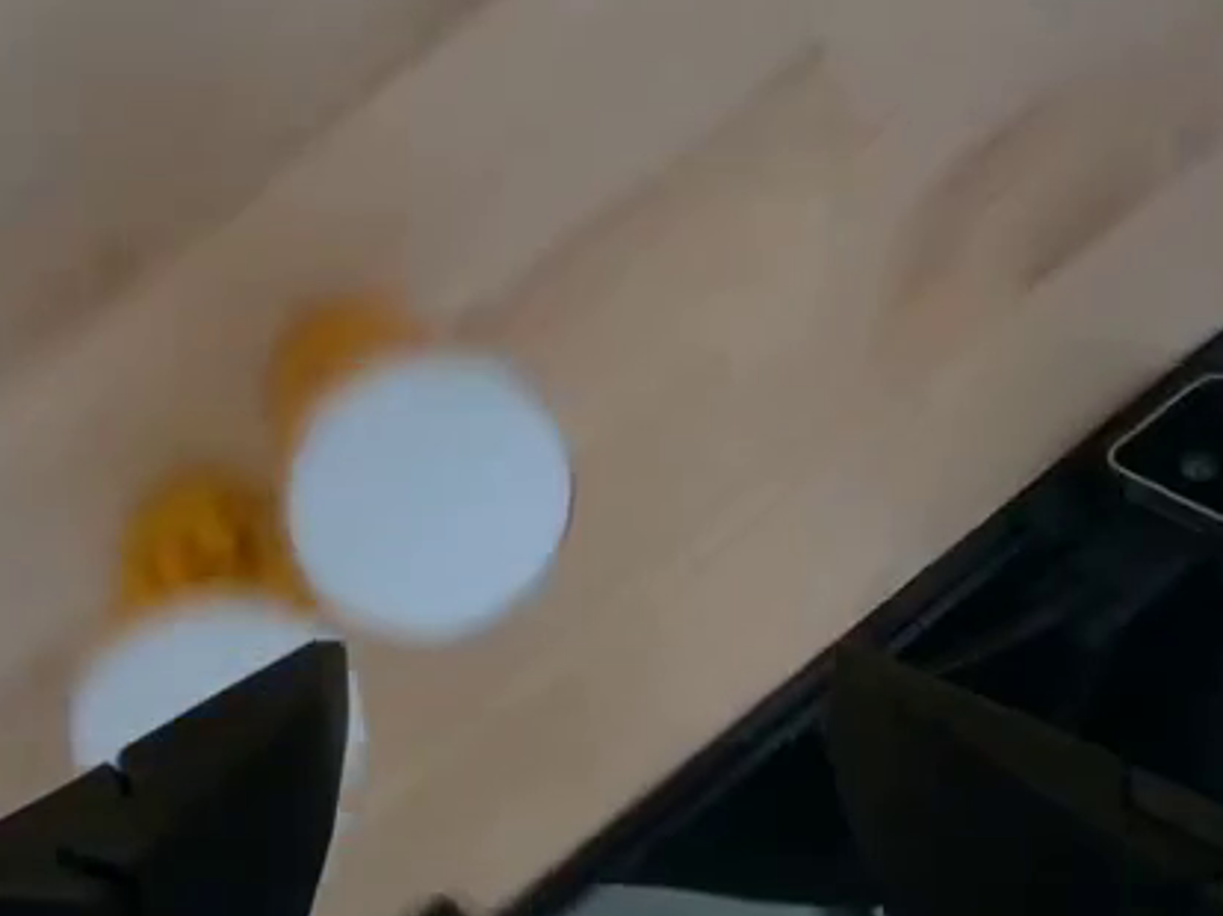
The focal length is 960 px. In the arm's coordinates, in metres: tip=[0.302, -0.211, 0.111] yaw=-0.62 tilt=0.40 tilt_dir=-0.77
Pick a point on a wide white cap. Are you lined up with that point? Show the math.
Wide white cap: pixel (429, 471)
Where the gripper would land: (479, 559)
Offset right in the image ≈ -0.007 m
Offset up in the image ≈ 0.015 m
Image right, in the arm's axes = (cos(yaw), sin(yaw)) = (cos(-0.62), sin(-0.62)) = (0.814, -0.581)
Image up, in the arm's axes = (-sin(yaw), cos(yaw)) = (0.581, 0.814)
Move = offset right * image right + offset up * image up = -0.007 * (0.814, -0.581) + 0.015 * (0.581, 0.814) = (0.003, 0.016) m
Goal = tip + move = (0.302, -0.211) + (0.003, 0.016) = (0.305, -0.195) m
Length of the move = sqrt(0.003^2 + 0.016^2) = 0.016 m
Lined up (within 0.02 m)? 0.016 < 0.02, so yes
